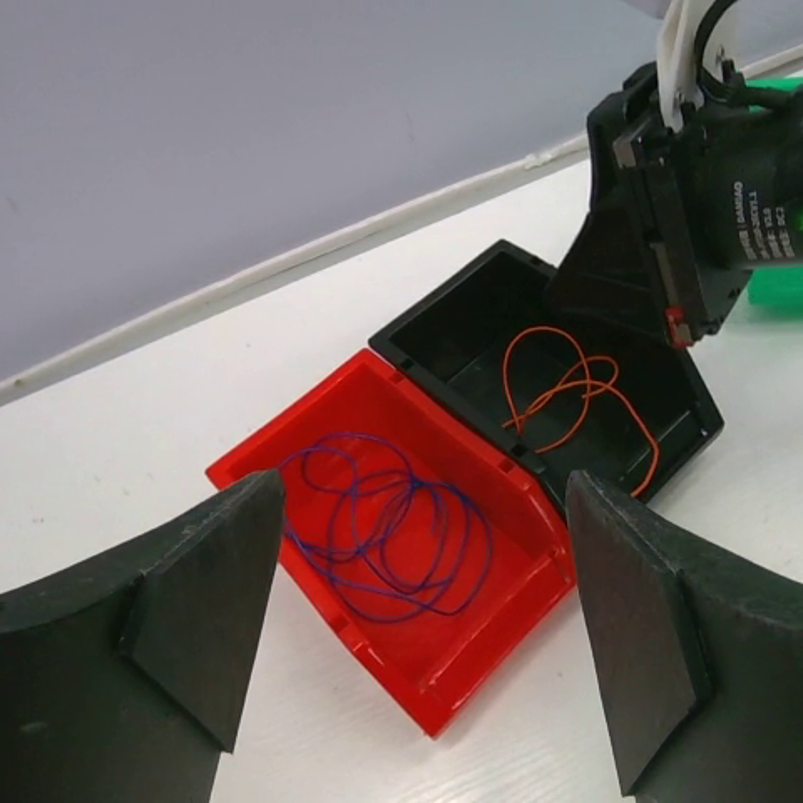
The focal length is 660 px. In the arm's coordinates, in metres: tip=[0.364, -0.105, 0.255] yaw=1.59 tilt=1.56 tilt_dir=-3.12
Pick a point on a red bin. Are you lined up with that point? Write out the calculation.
Red bin: pixel (487, 654)
Spot straight below the gripper: (519, 728)
Error right in the image ≈ -0.010 m
Error up in the image ≈ 0.026 m
Image right, in the arm's axes = (cos(yaw), sin(yaw)) = (cos(1.59), sin(1.59)) = (-0.019, 1.000)
Image up, in the arm's axes = (-sin(yaw), cos(yaw)) = (-1.000, -0.019)
Move = error right × image right + error up × image up = -0.010 × (-0.019, 1.000) + 0.026 × (-1.000, -0.019) = (-0.026, -0.010) m
New position = tip + move = (0.364, -0.105) + (-0.026, -0.010) = (0.338, -0.115) m
Length of the move = √((-0.026)² + (-0.010)²) = 0.028 m
Lined up (within 0.02 m)? 0.028 ≥ 0.02, so no
